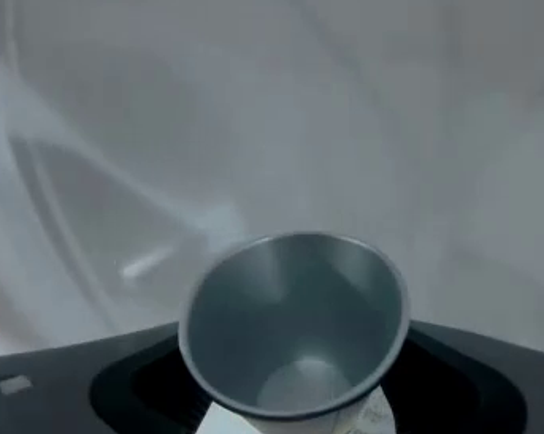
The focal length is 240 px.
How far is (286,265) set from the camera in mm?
88

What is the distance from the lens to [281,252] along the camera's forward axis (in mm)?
87

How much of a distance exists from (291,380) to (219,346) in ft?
0.149

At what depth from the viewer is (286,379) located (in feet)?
0.333

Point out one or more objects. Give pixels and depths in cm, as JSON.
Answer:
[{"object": "small white paper cup", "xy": [294, 341], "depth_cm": 10.0}]

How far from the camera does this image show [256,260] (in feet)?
0.286

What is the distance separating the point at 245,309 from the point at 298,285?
0.89 inches

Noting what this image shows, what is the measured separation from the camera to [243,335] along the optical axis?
91 millimetres

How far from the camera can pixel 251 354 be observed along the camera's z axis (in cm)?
9.5

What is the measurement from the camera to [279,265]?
0.289 ft

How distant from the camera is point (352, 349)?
0.093 m

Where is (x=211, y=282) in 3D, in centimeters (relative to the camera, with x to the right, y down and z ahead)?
(-2.1, 2.3, 8.1)

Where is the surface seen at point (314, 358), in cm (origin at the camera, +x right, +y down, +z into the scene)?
(1.8, 6.6, 10.1)
